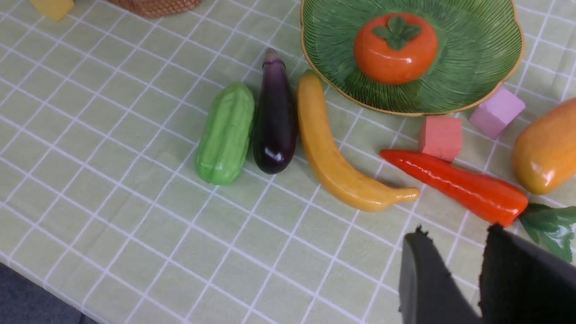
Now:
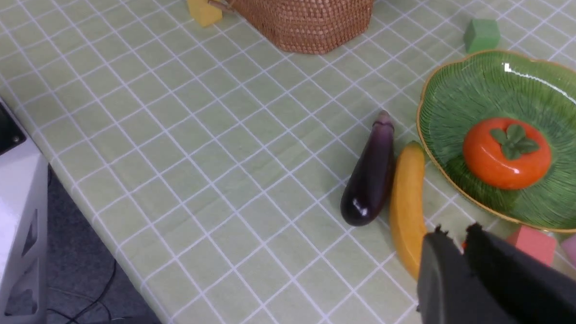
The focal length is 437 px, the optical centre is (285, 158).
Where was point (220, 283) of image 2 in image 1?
[159, 278]
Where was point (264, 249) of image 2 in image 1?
[193, 229]
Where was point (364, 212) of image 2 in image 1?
[278, 157]
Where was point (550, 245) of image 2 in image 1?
[458, 125]
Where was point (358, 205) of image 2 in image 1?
[270, 152]
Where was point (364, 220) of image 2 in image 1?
[281, 164]
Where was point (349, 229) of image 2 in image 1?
[271, 178]
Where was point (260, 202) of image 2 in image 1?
[175, 184]
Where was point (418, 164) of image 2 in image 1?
[316, 92]
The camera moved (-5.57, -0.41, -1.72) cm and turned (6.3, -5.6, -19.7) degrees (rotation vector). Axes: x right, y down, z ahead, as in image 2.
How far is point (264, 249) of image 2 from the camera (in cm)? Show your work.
Match in image 1: (193, 229)
Lens distortion: small
Without the rotation = (193, 229) rotated by (-6.3, 5.6, 19.7) degrees = (208, 248)
Disparity in x = 208 - 264 = -56 px
Pixels from centre = 208 - 285 = -77 px
Depth = (focal length * move right - pixels from centre * move ahead) / disparity = (437 * (-5.57) - (-77) * (-1.72)) / (-56) = (-2434.09 - 132.44) / (-56) = -2566.53 / (-56) = 45.8 cm
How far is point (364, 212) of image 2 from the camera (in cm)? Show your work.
Match in image 1: (278, 157)
Lens distortion: small
Without the rotation = (278, 157) rotated by (-6.3, 5.6, 19.7) degrees = (313, 209)
Disparity in x = 313 - 364 = -51 px
Pixels from centre = 313 - 285 = 28 px
Depth = (focal length * move right - pixels from centre * move ahead) / disparity = (437 * (-5.57) - 28 * (-1.72)) / (-51) = (-2434.09 - (-48.16)) / (-51) = -2385.93 / (-51) = 46.8 cm
